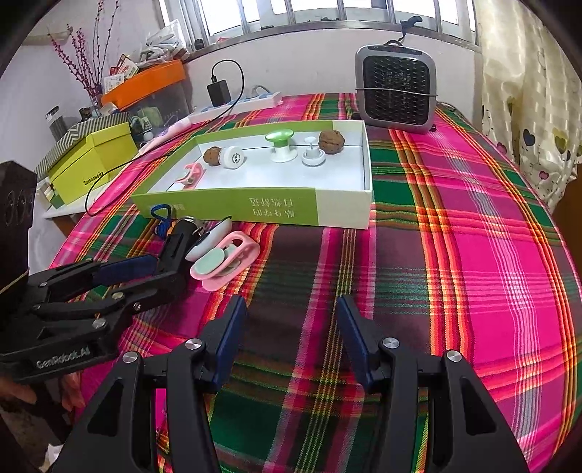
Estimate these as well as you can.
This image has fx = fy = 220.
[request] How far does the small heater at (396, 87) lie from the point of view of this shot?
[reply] Looking through the camera, the small heater at (396, 87) is about 22.2 cm away.
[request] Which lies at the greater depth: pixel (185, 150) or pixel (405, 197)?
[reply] Of the pair pixel (185, 150) and pixel (405, 197), the one farther out is pixel (185, 150).
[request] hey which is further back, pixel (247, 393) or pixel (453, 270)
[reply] Comparing pixel (453, 270) and pixel (247, 393), the more distant object is pixel (453, 270).
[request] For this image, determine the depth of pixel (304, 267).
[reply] The camera is separated from pixel (304, 267) by 15.0 cm.
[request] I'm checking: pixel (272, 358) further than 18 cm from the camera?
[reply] no
